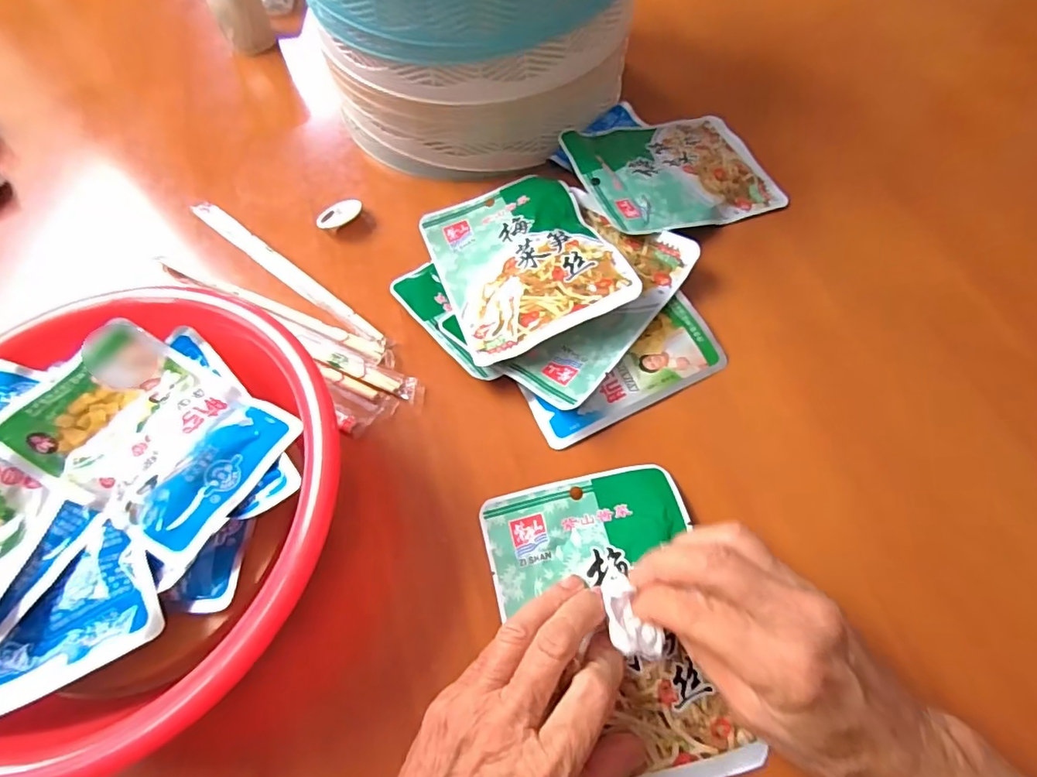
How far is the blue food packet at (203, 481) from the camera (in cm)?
27.1
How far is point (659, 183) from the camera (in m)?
0.402
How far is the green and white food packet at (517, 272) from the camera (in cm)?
36.8
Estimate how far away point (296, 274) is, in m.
0.390
